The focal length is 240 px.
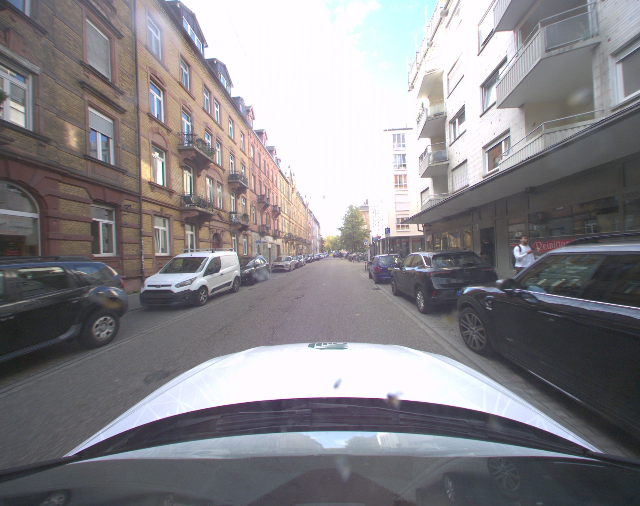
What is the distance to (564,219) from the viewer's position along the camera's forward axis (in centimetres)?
1030

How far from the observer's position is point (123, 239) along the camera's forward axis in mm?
10318

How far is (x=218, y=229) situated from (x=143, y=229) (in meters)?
7.26

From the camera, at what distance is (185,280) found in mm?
7372

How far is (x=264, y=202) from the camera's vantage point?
93.4ft

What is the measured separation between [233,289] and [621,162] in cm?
1266

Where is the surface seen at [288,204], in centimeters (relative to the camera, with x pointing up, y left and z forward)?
(909, 702, 4716)

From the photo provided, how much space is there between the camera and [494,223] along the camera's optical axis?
10883mm

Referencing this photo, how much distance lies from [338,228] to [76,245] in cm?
5036

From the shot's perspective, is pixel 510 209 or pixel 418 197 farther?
pixel 418 197

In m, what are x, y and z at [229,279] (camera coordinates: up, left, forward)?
(-1.13, 3.90, 9.78)

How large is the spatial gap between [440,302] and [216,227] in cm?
1713

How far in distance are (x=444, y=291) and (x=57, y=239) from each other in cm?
1166

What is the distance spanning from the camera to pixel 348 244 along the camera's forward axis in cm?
5414

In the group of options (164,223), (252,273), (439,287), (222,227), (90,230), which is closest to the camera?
(439,287)

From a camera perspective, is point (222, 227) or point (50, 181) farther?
point (222, 227)

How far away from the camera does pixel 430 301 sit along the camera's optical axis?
216 inches

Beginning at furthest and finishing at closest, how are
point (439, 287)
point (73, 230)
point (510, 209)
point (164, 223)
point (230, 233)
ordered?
point (230, 233)
point (164, 223)
point (510, 209)
point (73, 230)
point (439, 287)

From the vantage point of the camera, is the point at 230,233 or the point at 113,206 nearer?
the point at 113,206

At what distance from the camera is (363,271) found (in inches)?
723

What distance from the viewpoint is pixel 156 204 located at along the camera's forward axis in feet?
40.6

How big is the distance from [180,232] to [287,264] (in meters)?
9.57

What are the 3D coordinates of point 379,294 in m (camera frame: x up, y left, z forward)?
(-1.54, -2.01, 8.77)
